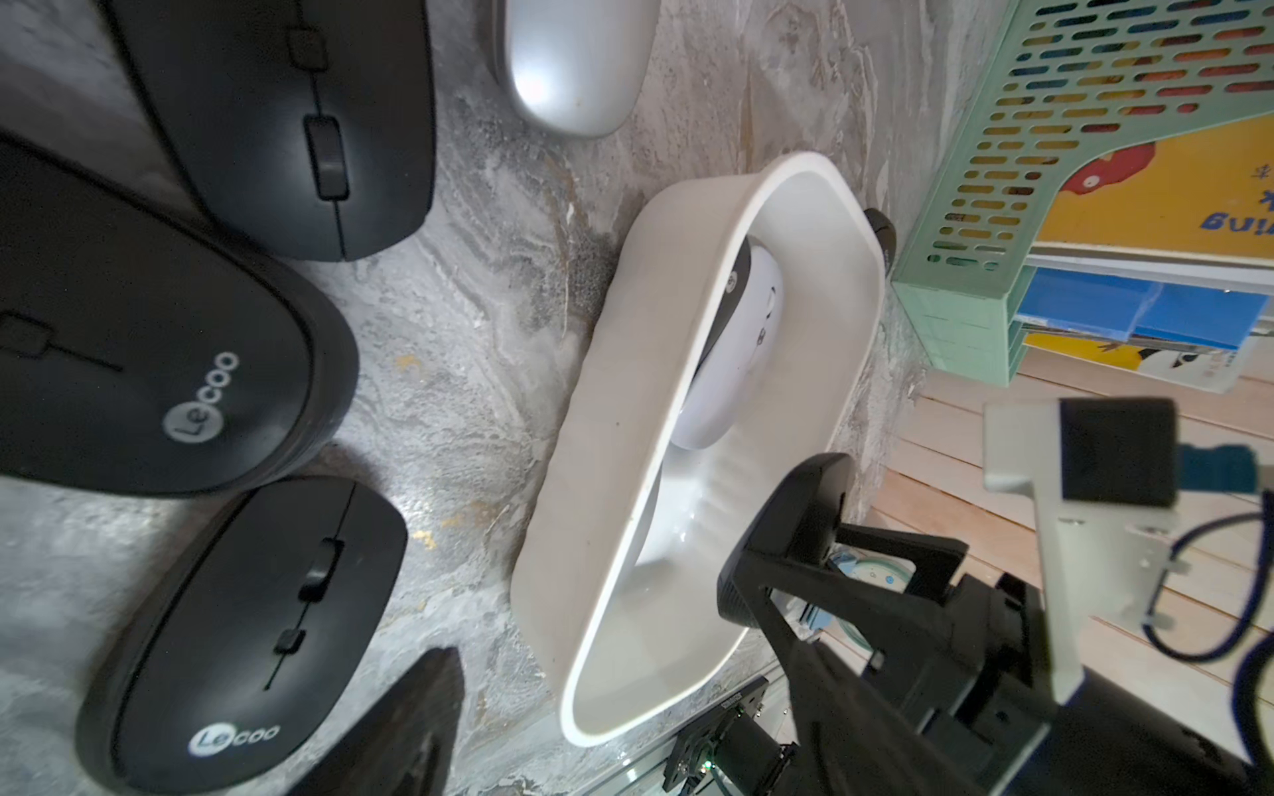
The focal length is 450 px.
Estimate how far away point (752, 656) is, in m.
0.521
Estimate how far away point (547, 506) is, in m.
0.194
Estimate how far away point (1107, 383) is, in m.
0.573
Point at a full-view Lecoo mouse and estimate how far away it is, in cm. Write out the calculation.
Position in the image: (232, 661)
Edge pixels: (161, 583), (333, 705)
Span in pixels = √((333 − 161)² + (705 − 583)²) = 211 px
Actual span ≈ 6.0 cm
Depth = focal length × actual span / span in pixels = 450 × 6.0 / 211 = 12.8 cm
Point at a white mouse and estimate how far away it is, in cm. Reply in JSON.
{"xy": [745, 324], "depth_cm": 23.0}
